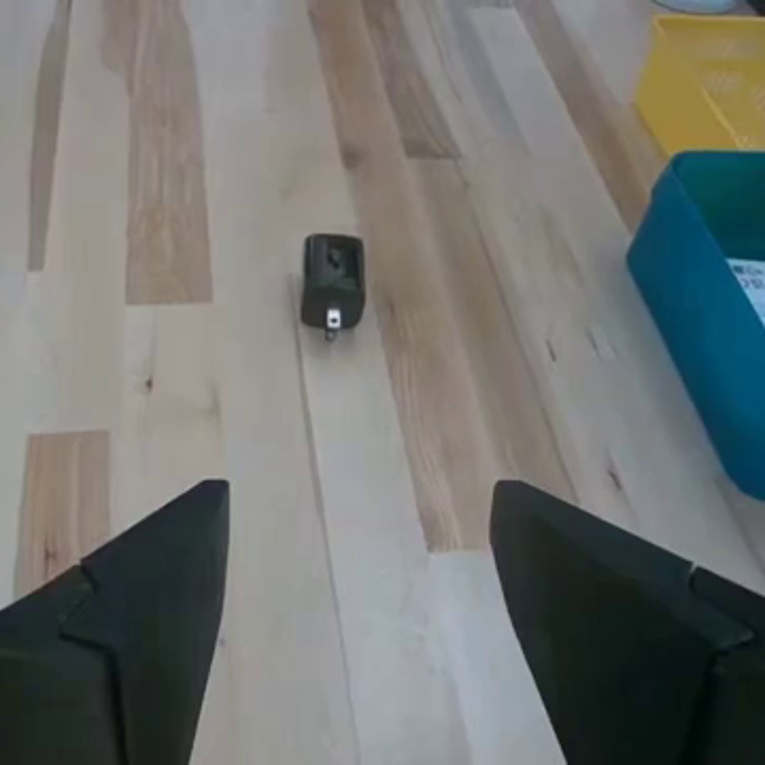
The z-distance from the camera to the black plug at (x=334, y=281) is 34.6 cm.
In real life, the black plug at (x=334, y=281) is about 5.4 cm long.
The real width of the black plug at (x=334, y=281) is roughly 3.1 cm.
